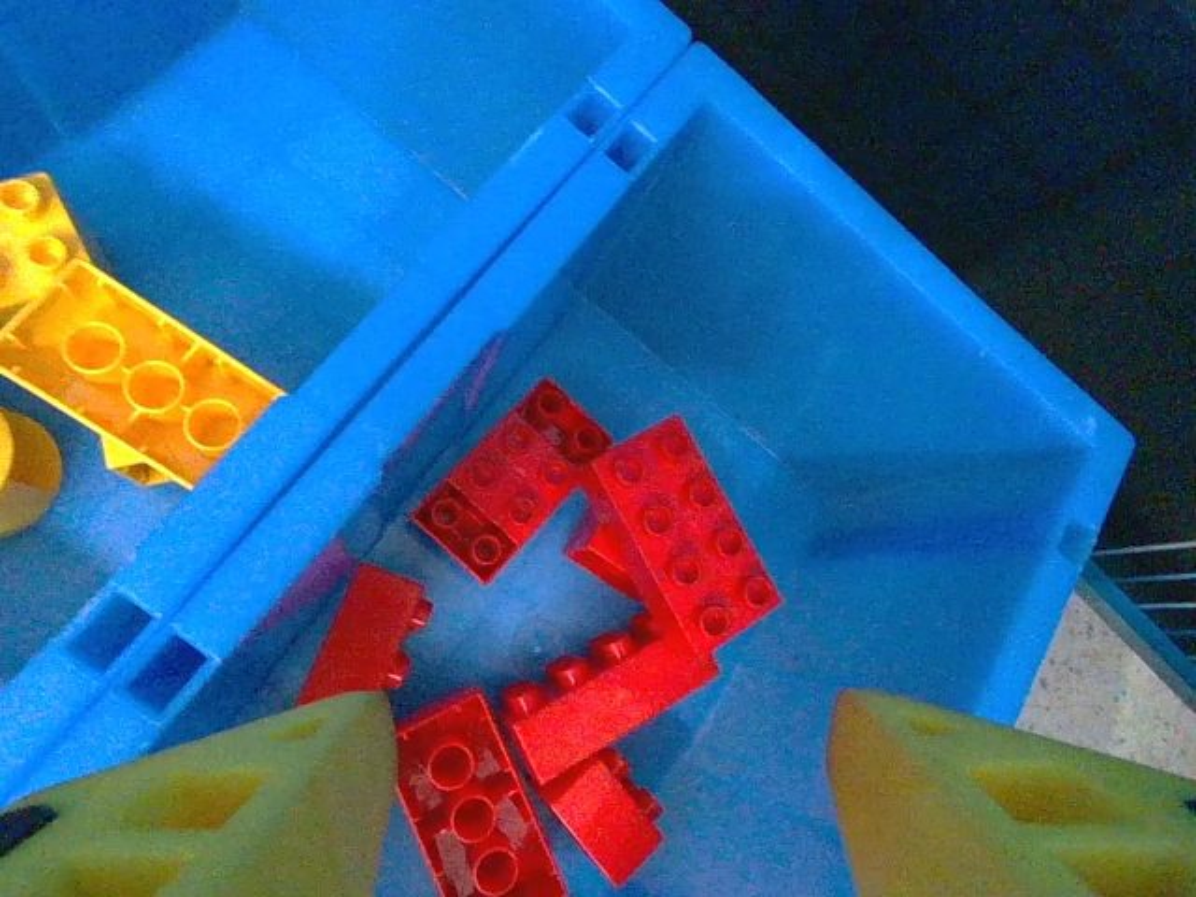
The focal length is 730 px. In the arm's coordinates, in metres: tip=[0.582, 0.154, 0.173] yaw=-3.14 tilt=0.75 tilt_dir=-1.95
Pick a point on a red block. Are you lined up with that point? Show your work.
Red block: pixel (479, 832)
Going straight down, the gripper lands at: (456, 666)
Gap right in the picture ~ 0.005 m
Gap up in the picture ~ -0.044 m
Picture right, in the arm's axes = (cos(yaw), sin(yaw)) = (cos(-3.14), sin(-3.14)) = (-1.000, -0.002)
Picture up, in the arm's axes = (-sin(yaw), cos(yaw)) = (0.002, -1.000)
Move = gap right * picture right + gap up * picture up = 0.005 * (-1.000, -0.002) + (-0.044) * (0.002, -1.000) = (-0.005, 0.044) m
Target = tip + move = (0.582, 0.154) + (-0.005, 0.044) = (0.577, 0.198) m
Distance to move = sqrt((-0.005)**2 + 0.044**2) = 0.044 m
Lined up (within 0.02 m)? 0.044 >= 0.02, so no
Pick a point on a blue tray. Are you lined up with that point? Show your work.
Blue tray: pixel (268, 159)
Going straight down, the gripper lands at: (456, 666)
Gap right in the picture ~ -0.070 m
Gap up in the picture ~ 0.166 m
Picture right, in the arm's axes = (cos(yaw), sin(yaw)) = (cos(-3.14), sin(-3.14)) = (-1.000, -0.002)
Picture up, in the arm's axes = (-sin(yaw), cos(yaw)) = (0.002, -1.000)
Move = gap right * picture right + gap up * picture up = -0.070 * (-1.000, -0.002) + 0.166 * (0.002, -1.000) = (0.070, -0.166) m
Target = tip + move = (0.582, 0.154) + (0.070, -0.166) = (0.652, -0.012) m
Distance to move = sqrt(0.070**2 + (-0.166)**2) = 0.180 m
Lined up (within 0.02 m)? 0.180 >= 0.02, so no
